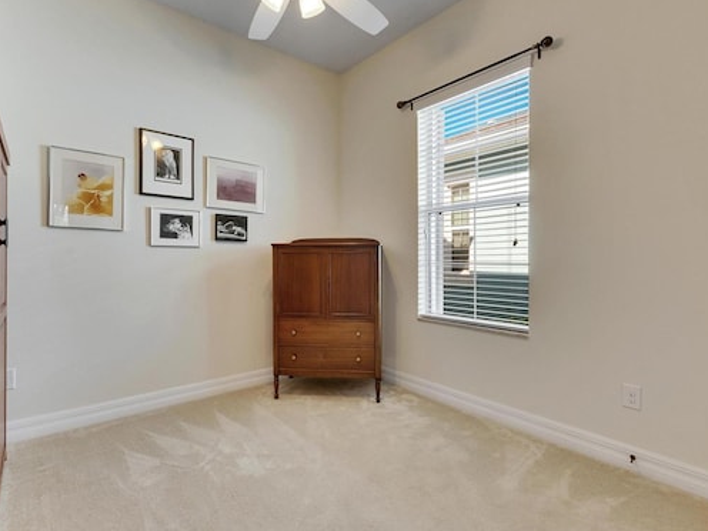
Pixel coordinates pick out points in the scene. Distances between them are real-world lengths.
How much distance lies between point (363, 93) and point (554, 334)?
2477 millimetres

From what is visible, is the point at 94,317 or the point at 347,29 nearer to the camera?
the point at 94,317

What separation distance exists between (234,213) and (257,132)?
71 centimetres

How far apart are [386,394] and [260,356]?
3.44 feet

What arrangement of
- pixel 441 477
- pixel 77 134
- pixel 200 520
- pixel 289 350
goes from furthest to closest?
pixel 289 350
pixel 77 134
pixel 441 477
pixel 200 520

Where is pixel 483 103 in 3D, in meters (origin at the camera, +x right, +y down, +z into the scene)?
(0.86, -1.08, 2.62)

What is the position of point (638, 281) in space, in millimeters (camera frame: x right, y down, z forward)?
(1379, 76, 1965)

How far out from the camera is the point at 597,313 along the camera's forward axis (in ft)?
6.94

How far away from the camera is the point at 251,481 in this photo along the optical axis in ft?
5.96

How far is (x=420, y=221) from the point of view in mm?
3023

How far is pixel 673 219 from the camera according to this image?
72.9 inches

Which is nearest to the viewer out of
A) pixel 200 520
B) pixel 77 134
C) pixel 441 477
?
pixel 200 520

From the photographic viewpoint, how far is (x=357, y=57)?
11.0 ft

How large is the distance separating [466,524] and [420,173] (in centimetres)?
224

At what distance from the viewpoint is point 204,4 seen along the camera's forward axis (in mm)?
2595

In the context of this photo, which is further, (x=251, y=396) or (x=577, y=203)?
(x=251, y=396)

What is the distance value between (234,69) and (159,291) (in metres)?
1.79

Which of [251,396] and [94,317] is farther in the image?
[251,396]

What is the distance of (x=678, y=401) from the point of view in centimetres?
187

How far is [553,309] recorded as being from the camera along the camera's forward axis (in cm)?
228

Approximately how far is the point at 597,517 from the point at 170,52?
352 centimetres

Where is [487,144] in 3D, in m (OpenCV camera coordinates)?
(0.88, -0.80, 2.61)

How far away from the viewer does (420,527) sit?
1.56m
